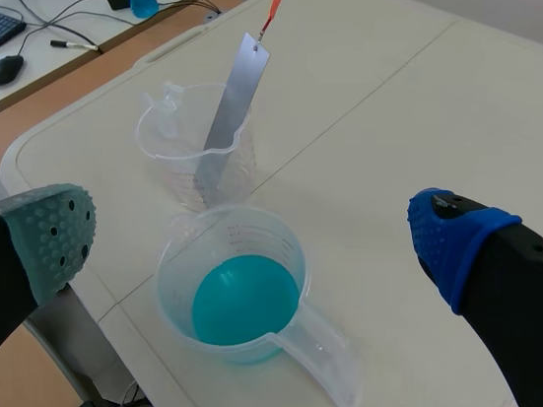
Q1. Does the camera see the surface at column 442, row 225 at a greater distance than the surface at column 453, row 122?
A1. nope

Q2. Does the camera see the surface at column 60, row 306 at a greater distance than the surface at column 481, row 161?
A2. yep

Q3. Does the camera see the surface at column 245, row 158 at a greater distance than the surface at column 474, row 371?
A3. yep

